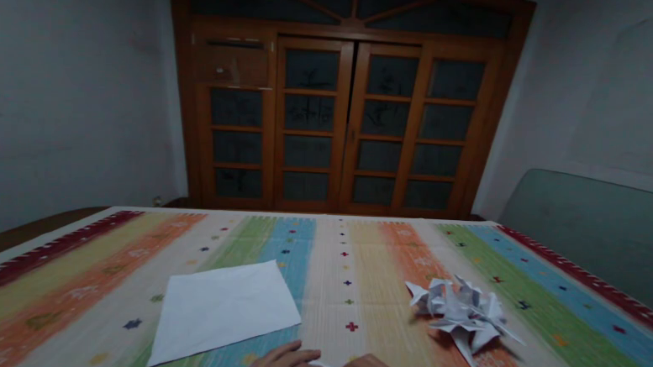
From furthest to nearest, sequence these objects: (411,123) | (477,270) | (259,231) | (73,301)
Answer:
(411,123) > (259,231) > (477,270) > (73,301)

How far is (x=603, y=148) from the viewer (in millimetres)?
1328

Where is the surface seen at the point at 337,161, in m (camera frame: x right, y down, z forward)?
(0.108, -0.264, 2.352)

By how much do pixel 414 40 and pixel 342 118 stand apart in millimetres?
908

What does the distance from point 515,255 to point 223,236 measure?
818 millimetres

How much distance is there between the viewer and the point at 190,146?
232.4cm

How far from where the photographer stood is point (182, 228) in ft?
2.615

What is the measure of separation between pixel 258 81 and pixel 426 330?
2.139 m

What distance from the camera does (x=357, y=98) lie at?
6.743 feet

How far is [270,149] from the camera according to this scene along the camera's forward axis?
2.293 m

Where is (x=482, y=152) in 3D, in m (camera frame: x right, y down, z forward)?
(1.396, -0.365, 2.212)

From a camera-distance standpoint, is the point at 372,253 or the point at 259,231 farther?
the point at 259,231

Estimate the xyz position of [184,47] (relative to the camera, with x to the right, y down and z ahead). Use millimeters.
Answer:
(-1019, -1309, 1899)

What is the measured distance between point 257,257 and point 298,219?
0.259m

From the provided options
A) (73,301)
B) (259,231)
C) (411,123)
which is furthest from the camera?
(411,123)

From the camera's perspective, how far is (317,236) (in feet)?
2.539

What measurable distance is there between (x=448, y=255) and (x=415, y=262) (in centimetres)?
11.7

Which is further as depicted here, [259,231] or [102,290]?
[259,231]

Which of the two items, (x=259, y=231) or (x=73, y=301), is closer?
(x=73, y=301)

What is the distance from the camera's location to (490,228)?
903 mm

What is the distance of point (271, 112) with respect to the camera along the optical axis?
2.130 meters

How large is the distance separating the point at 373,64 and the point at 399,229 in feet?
5.788

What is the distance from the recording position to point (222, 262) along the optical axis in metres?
0.635
